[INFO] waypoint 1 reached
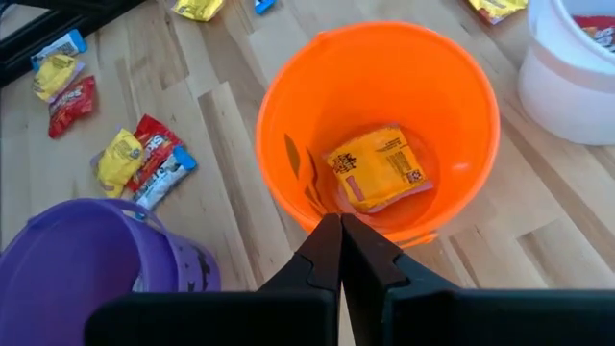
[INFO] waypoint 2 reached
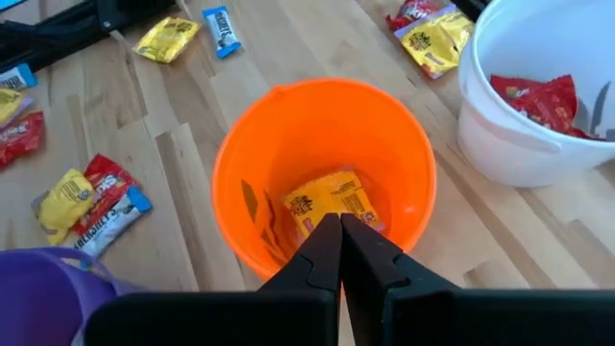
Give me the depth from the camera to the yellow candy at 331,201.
0.298 metres
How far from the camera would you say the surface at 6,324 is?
0.250 metres
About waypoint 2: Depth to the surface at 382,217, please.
0.291 metres
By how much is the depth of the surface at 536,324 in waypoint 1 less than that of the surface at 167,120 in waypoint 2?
0.353 metres
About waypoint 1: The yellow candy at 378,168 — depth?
0.282 metres
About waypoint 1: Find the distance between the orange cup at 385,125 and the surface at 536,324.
0.275 metres
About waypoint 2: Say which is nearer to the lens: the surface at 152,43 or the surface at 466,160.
the surface at 466,160
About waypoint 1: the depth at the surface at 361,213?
0.279 metres
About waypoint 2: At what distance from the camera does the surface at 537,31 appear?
0.263 metres
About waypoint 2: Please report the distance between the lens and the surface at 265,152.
0.261 metres
